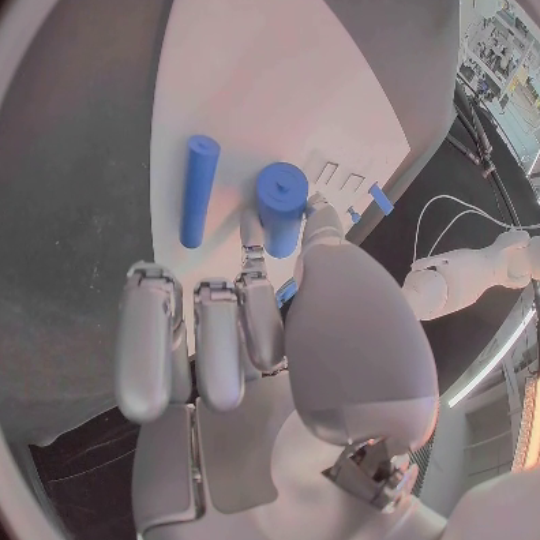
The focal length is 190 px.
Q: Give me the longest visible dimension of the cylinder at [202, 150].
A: 4.9 centimetres
